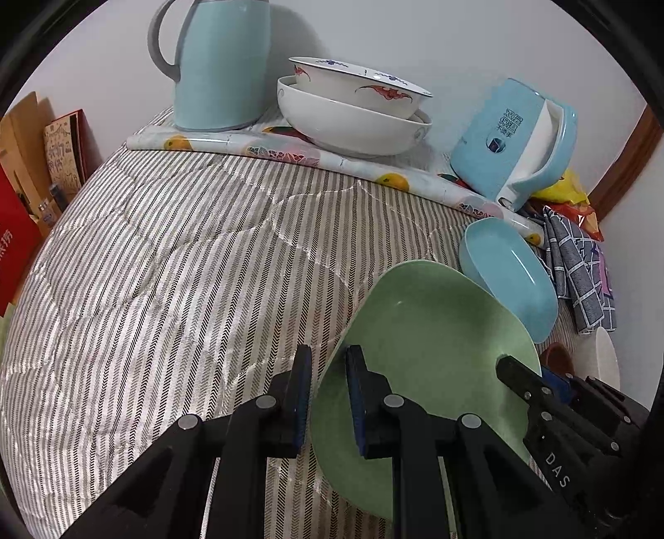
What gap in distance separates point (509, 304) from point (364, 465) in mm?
216

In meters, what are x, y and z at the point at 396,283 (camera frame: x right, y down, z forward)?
(0.041, -0.003, 0.149)

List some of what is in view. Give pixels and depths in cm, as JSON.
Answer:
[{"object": "striped quilted cloth", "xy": [166, 269], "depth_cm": 16.0}]

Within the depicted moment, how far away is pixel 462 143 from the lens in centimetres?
29.9

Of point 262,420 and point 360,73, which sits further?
point 360,73

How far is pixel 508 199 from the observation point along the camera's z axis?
0.278 m

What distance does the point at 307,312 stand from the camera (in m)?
0.169

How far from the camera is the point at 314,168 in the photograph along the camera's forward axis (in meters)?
0.250

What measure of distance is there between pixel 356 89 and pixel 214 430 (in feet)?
0.885

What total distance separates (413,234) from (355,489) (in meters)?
0.216

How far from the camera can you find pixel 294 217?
0.688 feet

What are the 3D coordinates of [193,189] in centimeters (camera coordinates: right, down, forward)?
(-12.5, -9.2, 20.2)

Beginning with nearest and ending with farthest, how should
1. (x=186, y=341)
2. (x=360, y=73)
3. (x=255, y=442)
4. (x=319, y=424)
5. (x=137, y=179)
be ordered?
(x=255, y=442), (x=319, y=424), (x=186, y=341), (x=137, y=179), (x=360, y=73)

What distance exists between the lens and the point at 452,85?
11.03 inches

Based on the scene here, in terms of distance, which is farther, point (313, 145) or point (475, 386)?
point (313, 145)

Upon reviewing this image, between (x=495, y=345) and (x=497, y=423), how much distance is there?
0.183 ft

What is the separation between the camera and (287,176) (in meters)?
0.235

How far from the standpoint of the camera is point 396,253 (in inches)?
8.46
